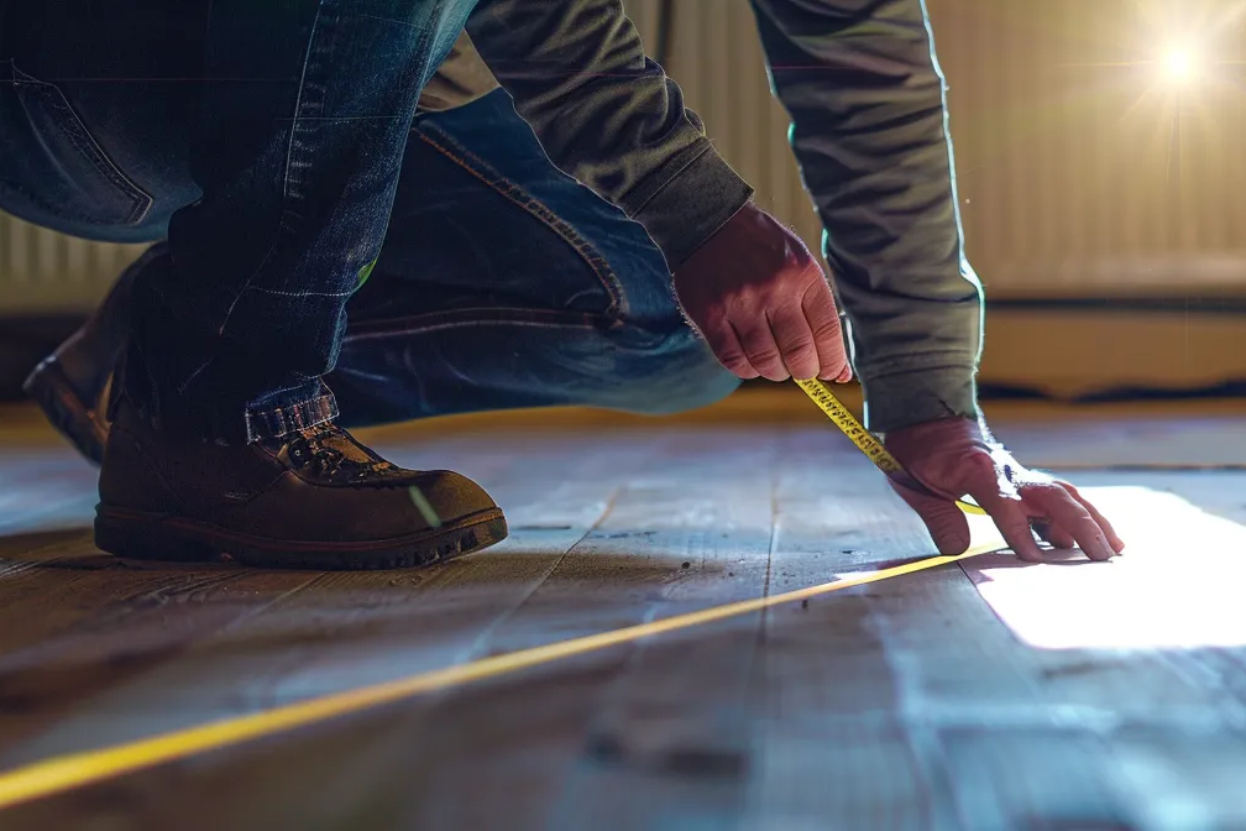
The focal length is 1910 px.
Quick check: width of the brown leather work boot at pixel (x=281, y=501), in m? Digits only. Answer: 0.09
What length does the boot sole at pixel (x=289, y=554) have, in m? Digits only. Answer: 0.30
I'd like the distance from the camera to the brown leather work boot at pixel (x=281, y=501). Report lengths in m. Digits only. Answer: 1.38
